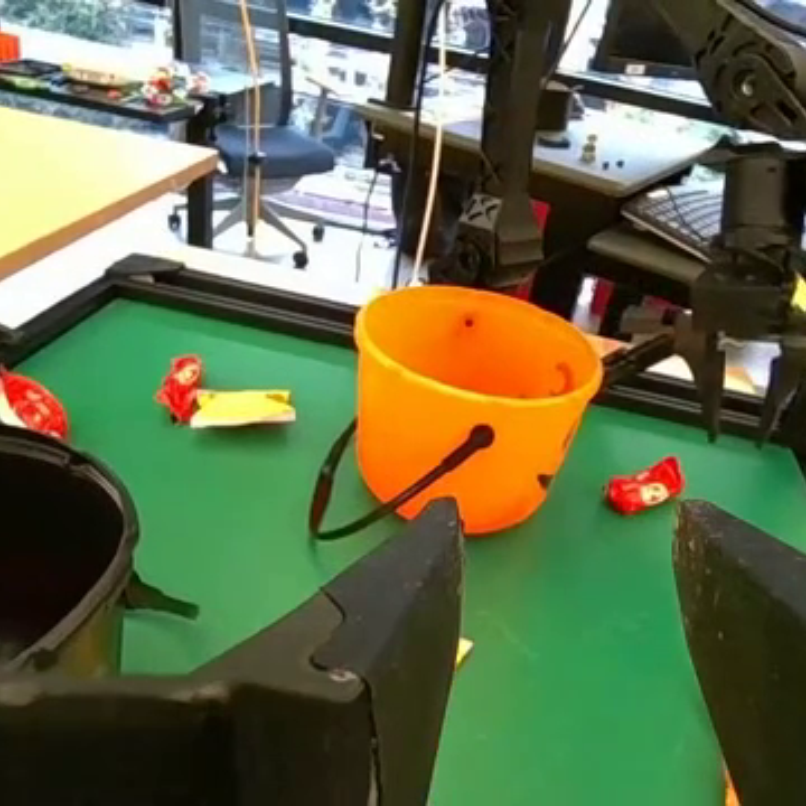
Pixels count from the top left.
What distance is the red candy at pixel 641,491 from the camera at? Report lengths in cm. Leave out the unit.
59.5
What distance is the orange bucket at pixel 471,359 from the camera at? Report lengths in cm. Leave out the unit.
61.6
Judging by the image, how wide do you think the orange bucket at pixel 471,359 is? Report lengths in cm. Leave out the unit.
15.6
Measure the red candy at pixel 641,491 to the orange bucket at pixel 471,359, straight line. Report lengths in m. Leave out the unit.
0.179
